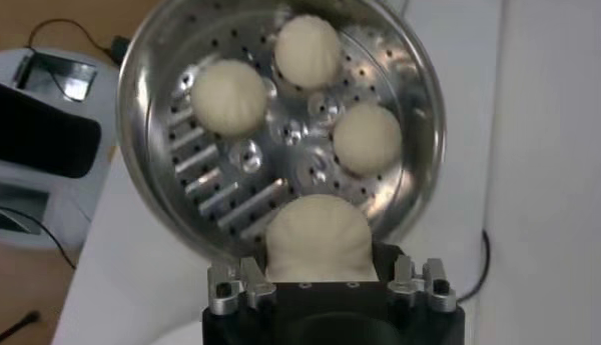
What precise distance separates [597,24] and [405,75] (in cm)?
32.2

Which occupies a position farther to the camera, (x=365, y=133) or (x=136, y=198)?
(x=136, y=198)

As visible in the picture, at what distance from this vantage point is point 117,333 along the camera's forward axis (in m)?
0.431

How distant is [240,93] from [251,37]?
3.61 inches

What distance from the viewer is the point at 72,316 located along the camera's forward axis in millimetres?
425

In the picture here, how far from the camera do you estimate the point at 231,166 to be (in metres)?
0.344

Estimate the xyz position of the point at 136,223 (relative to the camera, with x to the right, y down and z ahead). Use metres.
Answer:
(-0.227, 0.071, 0.459)

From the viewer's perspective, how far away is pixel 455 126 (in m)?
0.571

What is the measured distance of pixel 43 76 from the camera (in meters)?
0.992

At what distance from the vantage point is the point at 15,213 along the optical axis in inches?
34.82

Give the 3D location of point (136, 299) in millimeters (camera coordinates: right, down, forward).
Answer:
(-220, 171, 442)

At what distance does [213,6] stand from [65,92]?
2.991 feet

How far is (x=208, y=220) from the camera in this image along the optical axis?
1.086 feet

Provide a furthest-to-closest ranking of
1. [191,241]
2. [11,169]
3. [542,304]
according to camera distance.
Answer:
[11,169] > [542,304] > [191,241]

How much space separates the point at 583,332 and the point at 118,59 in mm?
1426

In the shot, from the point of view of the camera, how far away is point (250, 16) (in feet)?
1.207

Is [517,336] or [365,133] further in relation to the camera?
[517,336]

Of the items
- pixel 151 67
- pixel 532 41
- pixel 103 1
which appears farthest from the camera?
pixel 103 1

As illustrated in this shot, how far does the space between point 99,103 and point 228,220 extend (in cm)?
86.3

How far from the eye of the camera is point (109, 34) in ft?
4.075

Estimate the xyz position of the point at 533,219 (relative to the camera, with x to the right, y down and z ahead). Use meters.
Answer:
(0.336, 0.068, 0.465)

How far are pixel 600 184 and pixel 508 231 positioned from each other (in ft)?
0.473

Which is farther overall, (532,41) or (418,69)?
(532,41)
